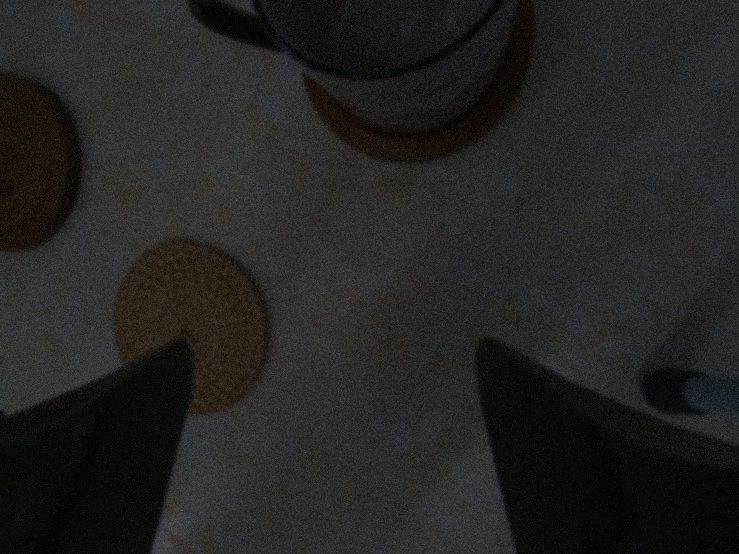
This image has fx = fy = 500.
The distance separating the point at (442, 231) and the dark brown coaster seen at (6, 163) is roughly 27.2 cm.
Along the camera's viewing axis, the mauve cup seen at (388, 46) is 23.8 cm out.
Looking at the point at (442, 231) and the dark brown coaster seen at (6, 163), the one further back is the dark brown coaster seen at (6, 163).
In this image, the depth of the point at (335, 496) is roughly 26.7 cm.
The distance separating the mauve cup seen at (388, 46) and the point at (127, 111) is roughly 15.7 cm.
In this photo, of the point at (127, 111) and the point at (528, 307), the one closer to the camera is the point at (528, 307).
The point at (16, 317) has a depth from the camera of 31.1 cm.
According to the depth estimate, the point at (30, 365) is 31.0 cm from the camera.
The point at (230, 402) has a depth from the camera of 27.3 cm.
